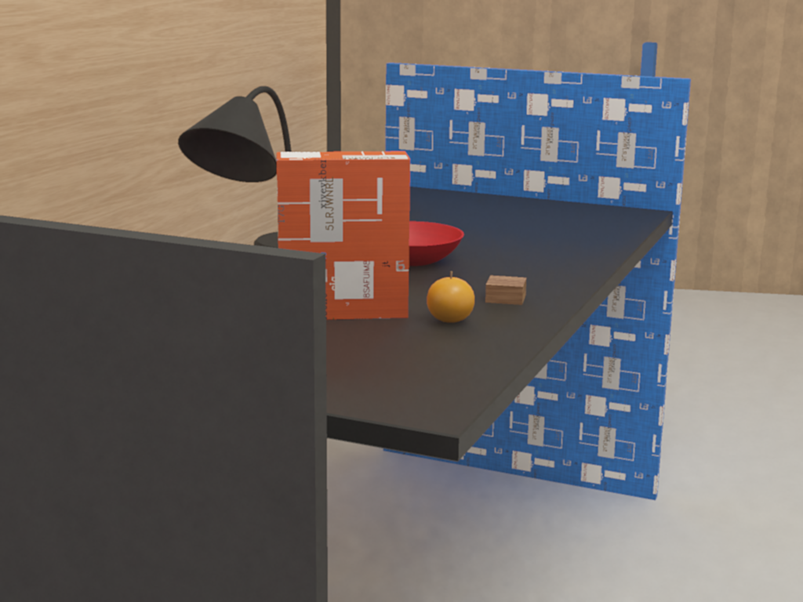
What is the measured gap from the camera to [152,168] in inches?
78.20

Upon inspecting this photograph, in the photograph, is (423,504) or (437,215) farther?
(423,504)

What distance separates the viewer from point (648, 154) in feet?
7.54

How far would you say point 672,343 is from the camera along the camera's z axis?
3449 millimetres

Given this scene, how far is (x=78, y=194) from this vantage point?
1.81m

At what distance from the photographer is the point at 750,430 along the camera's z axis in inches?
111.82

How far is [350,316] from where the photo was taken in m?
1.63

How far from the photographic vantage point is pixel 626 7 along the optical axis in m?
3.76

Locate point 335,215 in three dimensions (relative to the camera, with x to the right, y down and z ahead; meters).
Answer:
(-0.087, -0.113, 1.584)

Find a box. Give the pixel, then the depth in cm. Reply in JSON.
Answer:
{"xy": [350, 226], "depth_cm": 159.0}

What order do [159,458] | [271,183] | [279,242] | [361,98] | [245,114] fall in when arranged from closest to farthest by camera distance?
1. [159,458]
2. [279,242]
3. [245,114]
4. [271,183]
5. [361,98]

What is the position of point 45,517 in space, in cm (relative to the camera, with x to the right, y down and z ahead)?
(-30.3, 18.5, 102.4)

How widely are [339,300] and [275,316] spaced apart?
738 mm

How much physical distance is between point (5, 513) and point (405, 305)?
2.319ft

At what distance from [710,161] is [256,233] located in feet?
6.59

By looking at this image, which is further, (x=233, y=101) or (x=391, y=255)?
(x=233, y=101)

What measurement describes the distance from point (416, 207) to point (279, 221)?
2.501 ft

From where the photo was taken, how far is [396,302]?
64.08 inches
